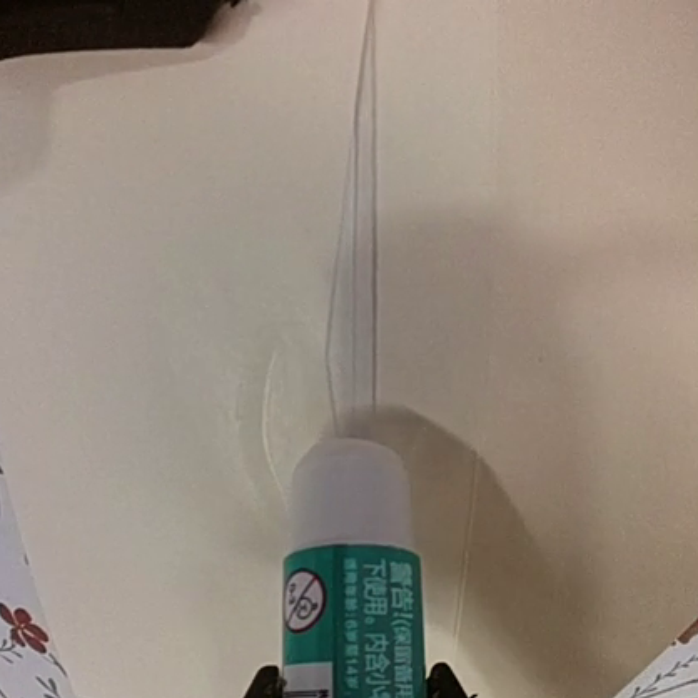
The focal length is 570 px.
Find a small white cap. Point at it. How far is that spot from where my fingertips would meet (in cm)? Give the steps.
Where the fingertips would meet: pixel (355, 689), depth ≈ 9.3 cm
Small white cap: pixel (351, 500), depth ≈ 9.2 cm
Forward = object depth − fingertip depth = 9.2 − 9.3 = -0.1 cm
Right of the fingertips ≈ -0.1 cm
Down from the fingertips ≈ -3.6 cm
Distance = √(forward² + right² + down²) = √((-0.1)² + (-0.1)² + (-3.6)²) = 3.6 cm
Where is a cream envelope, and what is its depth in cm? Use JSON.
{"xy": [596, 363], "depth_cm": 9.6}
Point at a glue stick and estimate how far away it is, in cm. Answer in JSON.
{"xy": [354, 697], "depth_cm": 7.5}
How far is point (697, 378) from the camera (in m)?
0.09
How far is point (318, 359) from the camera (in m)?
0.10
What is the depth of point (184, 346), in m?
0.10
